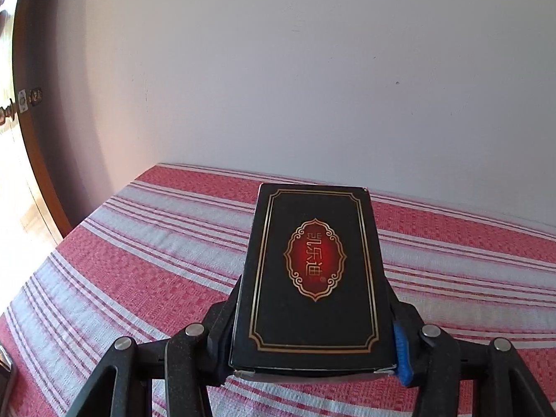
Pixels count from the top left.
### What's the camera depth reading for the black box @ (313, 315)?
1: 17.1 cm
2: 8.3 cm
2: 8.3 cm

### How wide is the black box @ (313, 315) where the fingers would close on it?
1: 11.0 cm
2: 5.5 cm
2: 5.5 cm

